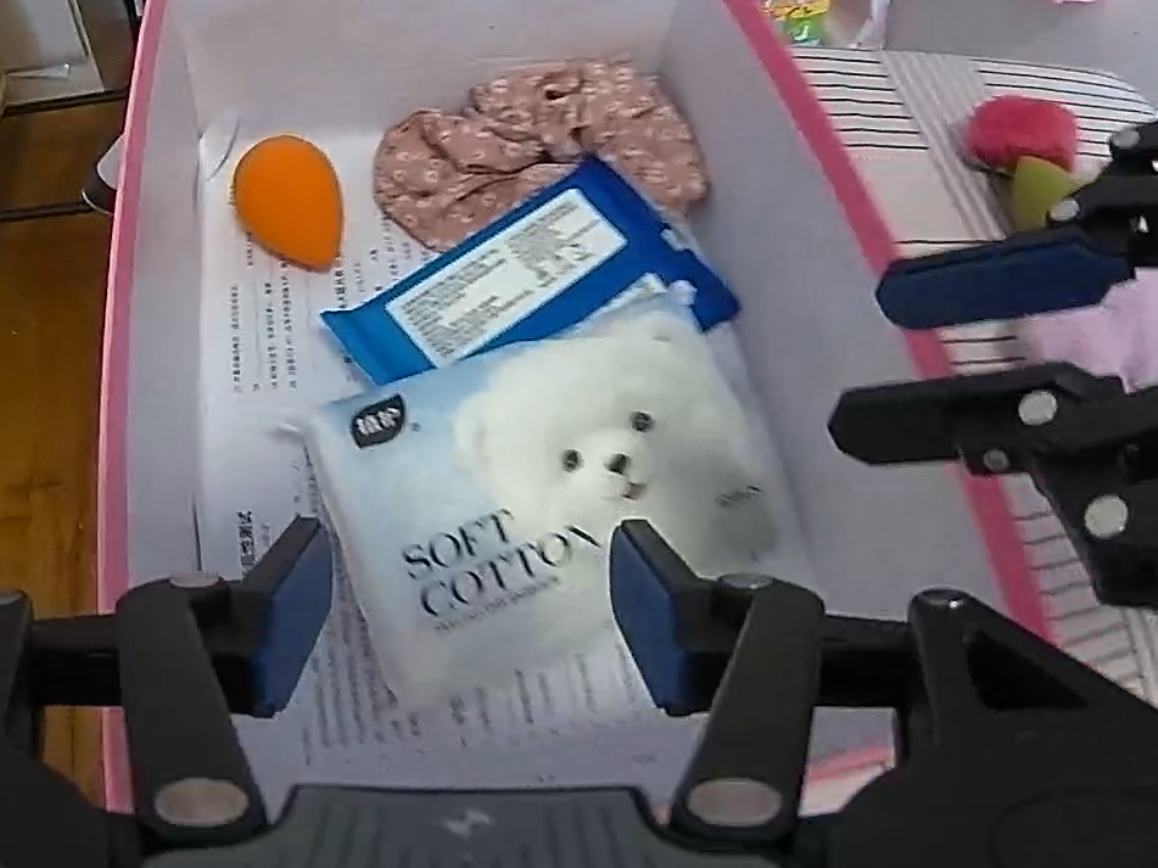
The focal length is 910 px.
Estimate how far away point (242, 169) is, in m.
0.32
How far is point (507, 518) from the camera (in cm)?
26.1
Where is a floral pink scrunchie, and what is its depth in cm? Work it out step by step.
Location: (555, 139)
Endpoints: (373, 172), (691, 129)
Span in pixels = sqrt((691 - 373)**2 + (172 - 129)**2) = 321 px
Actual span ~ 12.6 cm
Depth = focal length * actual span / span in pixels = 910 * 12.6 / 321 = 35.7 cm
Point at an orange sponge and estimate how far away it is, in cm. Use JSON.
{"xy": [287, 200], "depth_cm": 32.3}
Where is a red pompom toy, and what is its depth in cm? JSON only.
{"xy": [1024, 139], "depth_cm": 36.9}
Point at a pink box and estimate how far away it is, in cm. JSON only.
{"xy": [123, 309], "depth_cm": 21.0}
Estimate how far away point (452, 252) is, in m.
0.32
